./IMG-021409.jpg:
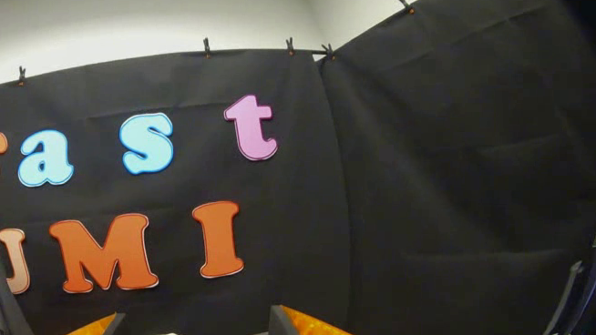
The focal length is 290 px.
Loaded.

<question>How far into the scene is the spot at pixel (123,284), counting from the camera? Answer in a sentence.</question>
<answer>The camera is separated from the spot at pixel (123,284) by 85 centimetres.</answer>
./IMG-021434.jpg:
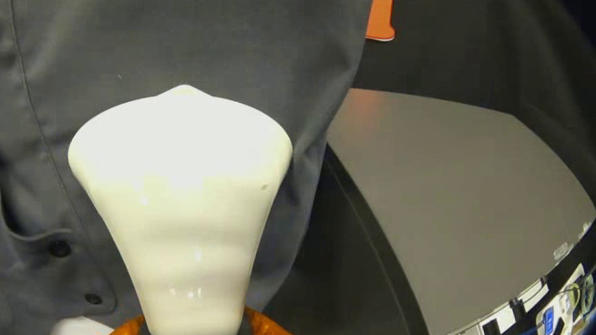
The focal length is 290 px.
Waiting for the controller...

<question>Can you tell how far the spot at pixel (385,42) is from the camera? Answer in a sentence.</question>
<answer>From the viewpoint of this photo, the spot at pixel (385,42) is 89 centimetres away.</answer>
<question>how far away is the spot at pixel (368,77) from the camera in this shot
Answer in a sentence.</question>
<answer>The distance from the camera to the spot at pixel (368,77) is 96 centimetres.</answer>
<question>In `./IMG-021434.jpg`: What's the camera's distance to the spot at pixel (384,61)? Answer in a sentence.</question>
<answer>Relative to the camera, the spot at pixel (384,61) sits at a depth of 93 centimetres.</answer>
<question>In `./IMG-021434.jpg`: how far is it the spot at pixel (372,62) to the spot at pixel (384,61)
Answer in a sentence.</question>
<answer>The distance of the spot at pixel (372,62) from the spot at pixel (384,61) is about 5 centimetres.</answer>
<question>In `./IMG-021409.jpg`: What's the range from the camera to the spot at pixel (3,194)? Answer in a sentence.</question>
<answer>The depth at the spot at pixel (3,194) is 67 centimetres.</answer>
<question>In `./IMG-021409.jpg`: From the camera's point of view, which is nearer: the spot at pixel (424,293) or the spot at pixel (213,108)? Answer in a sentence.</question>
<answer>The spot at pixel (424,293) and the spot at pixel (213,108) differ in depth, and the closer of them is the spot at pixel (424,293).</answer>
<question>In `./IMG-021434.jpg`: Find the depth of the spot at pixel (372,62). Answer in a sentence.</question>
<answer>The spot at pixel (372,62) sits 93 centimetres from the camera.</answer>
